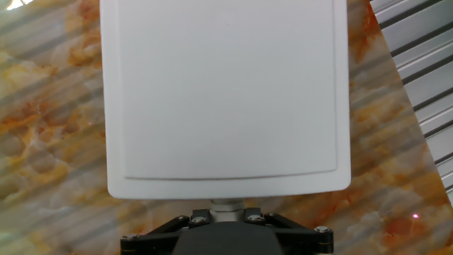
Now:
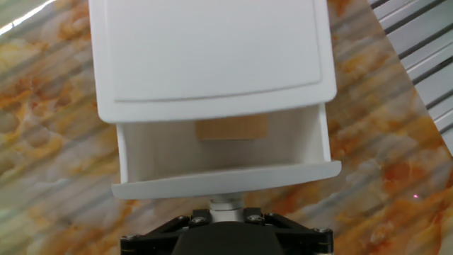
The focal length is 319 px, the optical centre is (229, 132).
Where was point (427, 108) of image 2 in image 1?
[435, 164]
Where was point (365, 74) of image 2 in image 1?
[378, 125]
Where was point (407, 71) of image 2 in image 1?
[420, 125]
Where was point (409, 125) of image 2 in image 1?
[416, 180]
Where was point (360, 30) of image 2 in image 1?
[378, 79]
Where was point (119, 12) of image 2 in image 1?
[135, 95]
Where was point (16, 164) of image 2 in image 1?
[20, 188]
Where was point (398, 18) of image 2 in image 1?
[418, 69]
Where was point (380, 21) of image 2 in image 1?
[398, 70]
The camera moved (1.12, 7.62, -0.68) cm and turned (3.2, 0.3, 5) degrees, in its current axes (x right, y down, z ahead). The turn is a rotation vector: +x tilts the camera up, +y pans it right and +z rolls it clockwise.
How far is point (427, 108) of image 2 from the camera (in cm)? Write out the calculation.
Match in image 1: (435, 164)
Lens distortion: small
Corrected for the turn = (435, 164) rotated by (-3.2, -0.3, -5) degrees = (437, 164)
Parallax in y = 164 - 108 = 56 px
Pixels from centre = 164 - 132 = 32 px
Depth = (focal length × move down - pixels from centre × move ahead) / parallax = (319 × 7.62 - 32 × (-0.68)) / 56 = (2430.78 - (-21.76)) / 56 = 2452.54 / 56 = 43.8 cm
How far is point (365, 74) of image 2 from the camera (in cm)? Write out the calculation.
Match in image 1: (378, 125)
Lens distortion: small
Corrected for the turn = (378, 125) rotated by (-3.2, -0.3, -5) degrees = (375, 130)
Parallax in y = 130 - 74 = 56 px
Pixels from centre = 130 - 132 = -2 px
Depth = (focal length × move down - pixels from centre × move ahead) / parallax = (319 × 7.62 - (-2) × (-0.68)) / 56 = (2430.78 - 1.36) / 56 = 2429.42 / 56 = 43.4 cm
